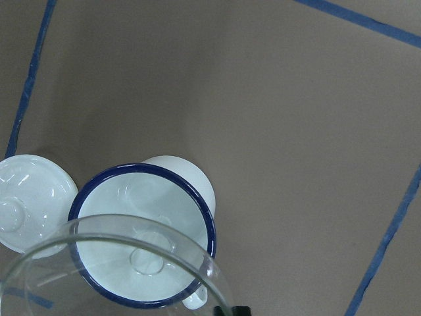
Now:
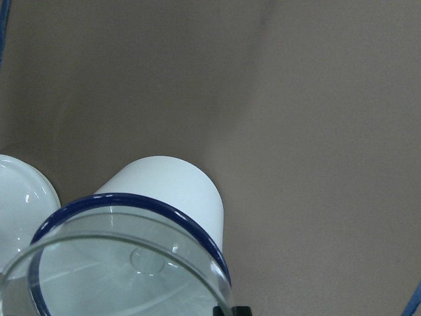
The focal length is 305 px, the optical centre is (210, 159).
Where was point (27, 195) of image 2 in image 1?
[53, 189]
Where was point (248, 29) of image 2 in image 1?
[237, 59]
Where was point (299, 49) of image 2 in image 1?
[276, 76]
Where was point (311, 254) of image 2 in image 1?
[285, 238]
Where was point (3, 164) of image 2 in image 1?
[34, 162]
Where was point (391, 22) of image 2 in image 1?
[346, 57]
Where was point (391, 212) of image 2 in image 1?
[348, 205]
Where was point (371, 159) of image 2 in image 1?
[332, 163]
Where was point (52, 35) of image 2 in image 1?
[79, 59]
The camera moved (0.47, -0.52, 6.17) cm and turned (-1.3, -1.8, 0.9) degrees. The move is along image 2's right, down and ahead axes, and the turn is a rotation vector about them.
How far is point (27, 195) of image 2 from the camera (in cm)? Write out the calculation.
Match in image 1: (53, 189)
Lens distortion: small
Corrected for the turn = (53, 189) rotated by (1.3, 1.8, -0.9) degrees = (66, 184)
Disparity in x = 66 − 27 = 39 px
Pixels from centre = 66 − 210 = -144 px
Depth = (focal length × move right − pixels from centre × move ahead) ÷ disparity = (305 × 0.47 − (-144) × 6.17) ÷ 39 = (143.35 − (-888.48)) ÷ 39 = 1031.83 ÷ 39 = 26.5 cm
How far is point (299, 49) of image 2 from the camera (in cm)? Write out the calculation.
Match in image 1: (276, 76)
Lens distortion: small
Corrected for the turn = (276, 76) rotated by (1.3, 1.8, -0.9) degrees = (285, 67)
Disparity in y = 67 − 49 = 18 px
Pixels from centre = 67 − 159 = -92 px
Depth = (focal length × move down − pixels from centre × move ahead) ÷ disparity = (305 × (-0.52) − (-92) × 6.17) ÷ 18 = (-158.6 − (-567.64)) ÷ 18 = 409.04 ÷ 18 = 22.7 cm
